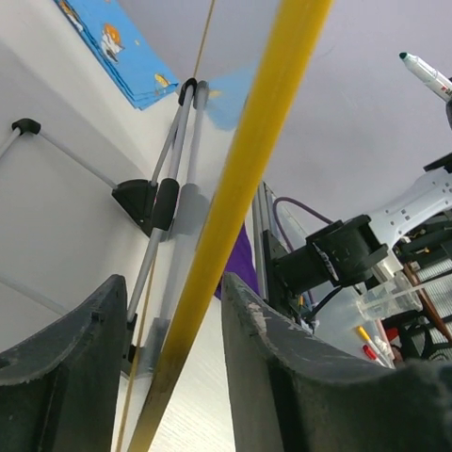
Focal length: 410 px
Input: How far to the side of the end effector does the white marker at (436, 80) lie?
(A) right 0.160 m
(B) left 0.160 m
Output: (A) right 0.160 m
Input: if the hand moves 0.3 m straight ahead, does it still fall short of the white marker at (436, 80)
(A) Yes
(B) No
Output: (B) No
